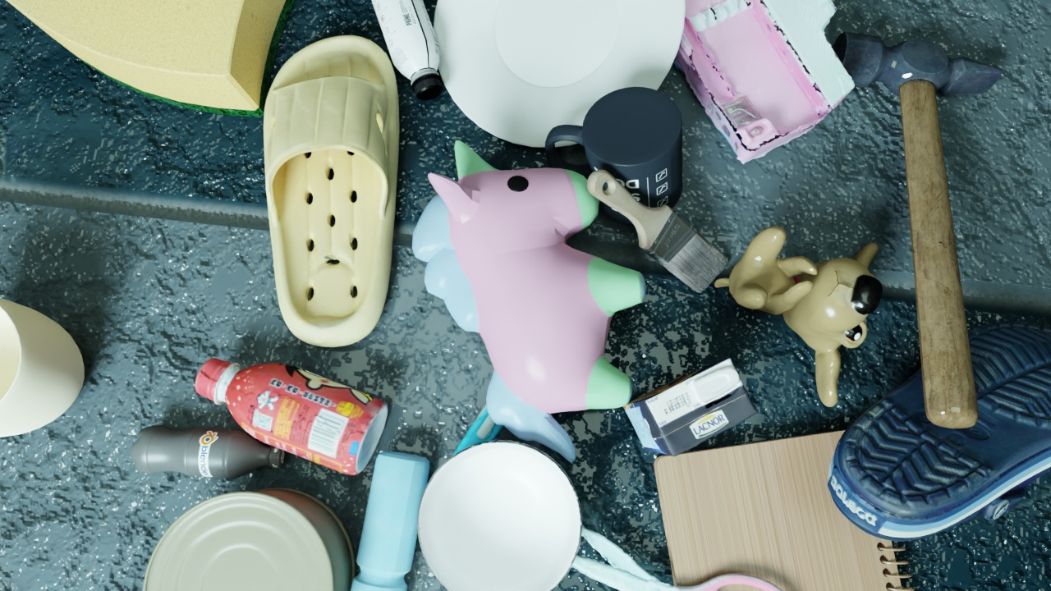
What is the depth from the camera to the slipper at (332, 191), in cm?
58.6
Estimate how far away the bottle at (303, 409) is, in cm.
56.2
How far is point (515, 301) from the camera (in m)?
0.493
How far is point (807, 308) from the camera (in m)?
0.501
